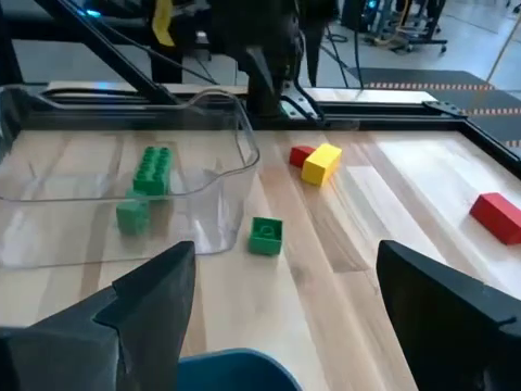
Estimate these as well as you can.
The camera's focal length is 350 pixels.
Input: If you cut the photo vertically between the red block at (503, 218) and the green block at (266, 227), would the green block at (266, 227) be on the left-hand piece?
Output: yes
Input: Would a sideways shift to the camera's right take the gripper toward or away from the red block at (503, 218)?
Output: toward
